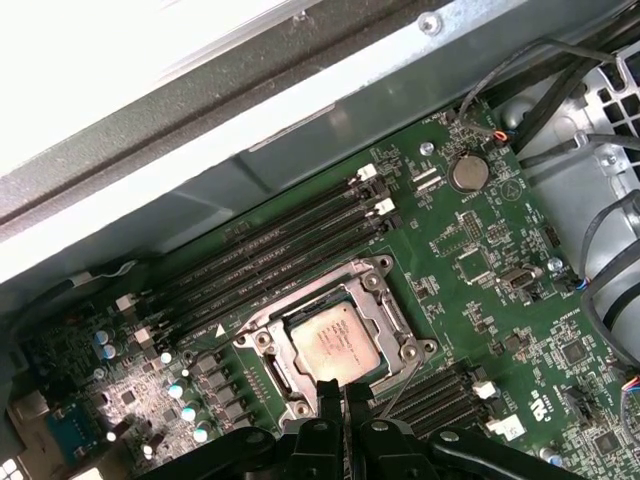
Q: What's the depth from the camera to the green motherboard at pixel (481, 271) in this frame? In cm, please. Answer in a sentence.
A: In this image, the depth of the green motherboard at pixel (481, 271) is roughly 22.9 cm.
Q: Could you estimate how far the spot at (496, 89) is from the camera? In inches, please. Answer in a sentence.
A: From where the picture was taken, the spot at (496, 89) is about 9.5 in away.
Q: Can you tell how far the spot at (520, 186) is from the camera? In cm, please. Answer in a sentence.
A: The distance between the lens and the spot at (520, 186) is 22.8 cm.
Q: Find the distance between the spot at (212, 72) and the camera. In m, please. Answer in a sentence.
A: The spot at (212, 72) sits 0.076 m from the camera.
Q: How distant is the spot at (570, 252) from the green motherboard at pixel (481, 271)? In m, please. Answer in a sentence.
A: The direct distance between the green motherboard at pixel (481, 271) and the spot at (570, 252) works out to 0.064 m.
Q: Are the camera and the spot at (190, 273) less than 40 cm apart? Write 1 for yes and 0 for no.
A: 1
